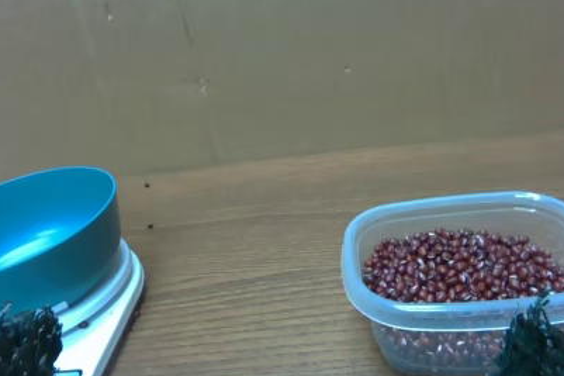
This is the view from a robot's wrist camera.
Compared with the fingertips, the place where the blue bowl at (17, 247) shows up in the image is higher.
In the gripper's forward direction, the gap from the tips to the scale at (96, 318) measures 20 cm.
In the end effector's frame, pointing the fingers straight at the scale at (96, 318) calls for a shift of 15 cm left and 18 cm down.
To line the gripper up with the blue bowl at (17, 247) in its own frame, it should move 25 cm left and 17 cm down.
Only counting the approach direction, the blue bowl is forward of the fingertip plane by 28 cm.
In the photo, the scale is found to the left of the gripper.
